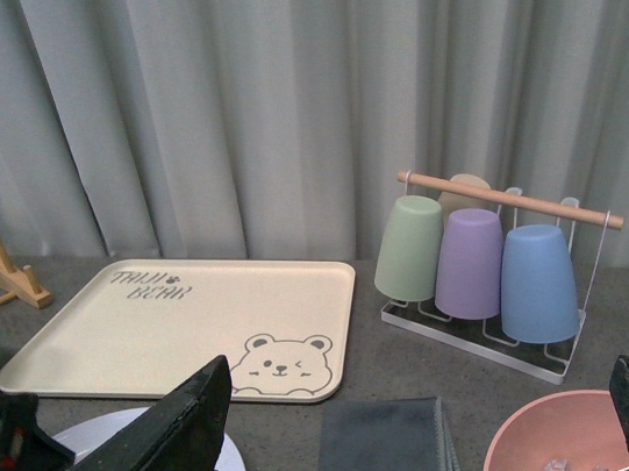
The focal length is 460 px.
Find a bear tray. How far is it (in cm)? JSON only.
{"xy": [174, 316], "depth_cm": 61.9}
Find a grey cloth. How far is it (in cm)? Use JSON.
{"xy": [390, 462], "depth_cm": 41.4}
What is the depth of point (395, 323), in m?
0.60
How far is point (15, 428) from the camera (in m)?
0.31
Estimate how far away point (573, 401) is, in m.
0.36
